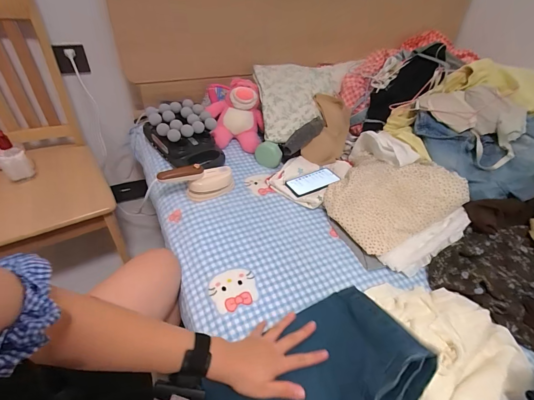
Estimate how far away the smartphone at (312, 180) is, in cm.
87.3
